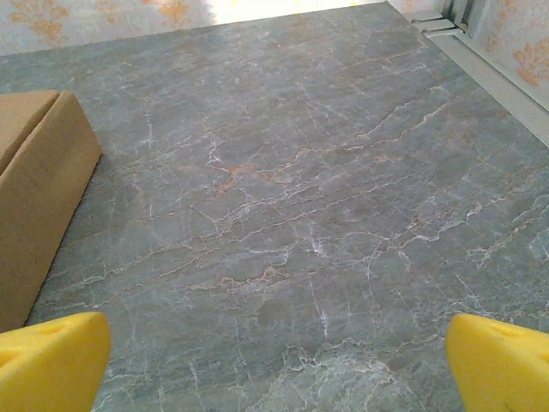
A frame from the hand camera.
**Question:** Distance between the box @ <34, 196> and the surface at <490, 302> please
Report lengths in inches.
**Answer:** 9.3

**Question:** How far off is the surface at <30, 121> from whoever took this picture, in inches?
**Answer:** 7.4

**Question:** How far into the scene is the box @ <34, 196>, counting from the camera, in inches?
**Answer:** 7.0

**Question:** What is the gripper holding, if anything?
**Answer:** The gripper is not holding anything.

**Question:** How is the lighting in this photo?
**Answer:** The scene is lit well enough to see the surface clearly, with a brighter patch near the top edge.

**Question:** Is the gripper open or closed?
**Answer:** It is open.

